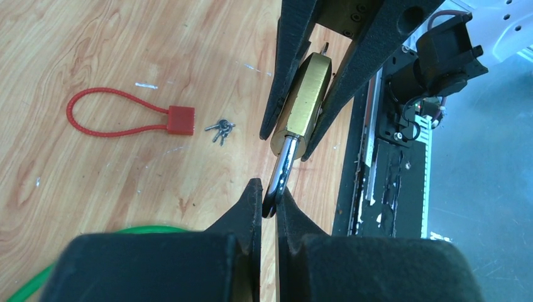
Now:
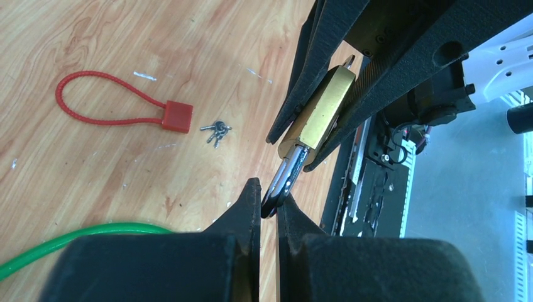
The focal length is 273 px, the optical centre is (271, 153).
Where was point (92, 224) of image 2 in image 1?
[113, 230]
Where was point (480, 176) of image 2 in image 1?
[508, 143]
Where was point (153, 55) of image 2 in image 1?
[151, 64]
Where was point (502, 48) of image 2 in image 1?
[508, 2]
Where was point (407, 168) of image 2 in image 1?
[424, 144]
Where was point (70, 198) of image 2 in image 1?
[90, 208]
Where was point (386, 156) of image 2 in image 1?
[399, 134]
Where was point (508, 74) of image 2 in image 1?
[517, 29]
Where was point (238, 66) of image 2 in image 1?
[235, 63]
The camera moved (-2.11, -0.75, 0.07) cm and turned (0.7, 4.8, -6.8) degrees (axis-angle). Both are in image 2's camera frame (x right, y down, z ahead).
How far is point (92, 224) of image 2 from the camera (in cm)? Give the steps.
In image 1: (113, 230)
Lens distortion: small
Without the rotation = (113, 230) rotated by (-0.7, -4.8, 6.8) degrees = (71, 216)
Parallax in x = 71 - 92 = -21 px
Pixels from centre = 71 - 271 = -200 px
Depth = (focal length · move right - pixels from centre · move ahead) / parallax = (273 · (-2.11) - (-200) · 0.07) / (-21) = (-576.03 - (-14)) / (-21) = -562.03 / (-21) = 26.8 cm
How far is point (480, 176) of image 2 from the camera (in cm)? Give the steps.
In image 1: (508, 143)
Lens distortion: small
Without the rotation = (508, 143) rotated by (-0.7, -4.8, 6.8) degrees = (470, 172)
Parallax in x = 470 - 480 = -10 px
Pixels from centre = 470 - 271 = 199 px
Depth = (focal length · move right - pixels from centre · move ahead) / parallax = (273 · (-2.11) - 199 · 0.07) / (-10) = (-576.03 - 13.93) / (-10) = -589.96 / (-10) = 59.0 cm
